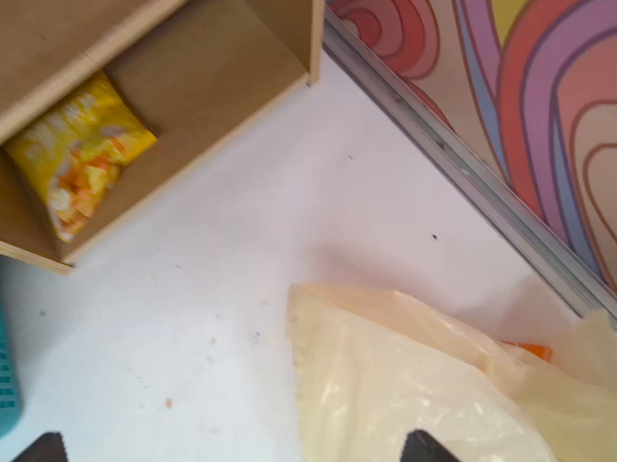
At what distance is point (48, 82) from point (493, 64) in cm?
33.6

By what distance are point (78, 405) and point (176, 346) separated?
0.105 m

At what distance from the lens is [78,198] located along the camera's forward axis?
0.302m

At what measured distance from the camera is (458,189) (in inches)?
14.12

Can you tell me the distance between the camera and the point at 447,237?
13.45 inches

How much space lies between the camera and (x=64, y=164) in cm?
30.3

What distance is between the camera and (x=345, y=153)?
14.30 inches

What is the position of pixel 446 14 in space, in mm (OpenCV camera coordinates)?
(112, -172, 343)

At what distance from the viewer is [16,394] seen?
0.899 feet

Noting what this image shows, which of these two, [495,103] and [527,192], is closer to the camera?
[495,103]

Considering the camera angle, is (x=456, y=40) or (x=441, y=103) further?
(x=441, y=103)

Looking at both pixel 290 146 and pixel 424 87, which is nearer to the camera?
pixel 290 146

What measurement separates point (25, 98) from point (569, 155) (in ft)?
1.282

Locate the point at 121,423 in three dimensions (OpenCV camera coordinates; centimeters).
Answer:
(-16.7, 16.3, 28.2)

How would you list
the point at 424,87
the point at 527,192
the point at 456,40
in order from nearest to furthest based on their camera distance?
the point at 456,40 → the point at 527,192 → the point at 424,87

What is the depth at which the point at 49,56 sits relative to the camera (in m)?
0.184

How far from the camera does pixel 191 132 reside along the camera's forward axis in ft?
1.128

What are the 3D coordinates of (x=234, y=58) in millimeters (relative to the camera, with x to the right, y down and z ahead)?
(-80, -169, 369)

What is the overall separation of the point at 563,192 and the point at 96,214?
0.420 meters

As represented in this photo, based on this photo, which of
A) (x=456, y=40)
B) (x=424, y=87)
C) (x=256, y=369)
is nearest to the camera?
(x=256, y=369)

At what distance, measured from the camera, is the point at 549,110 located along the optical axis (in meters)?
0.323

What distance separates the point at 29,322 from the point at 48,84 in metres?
0.242

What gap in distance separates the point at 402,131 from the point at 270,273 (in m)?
0.181
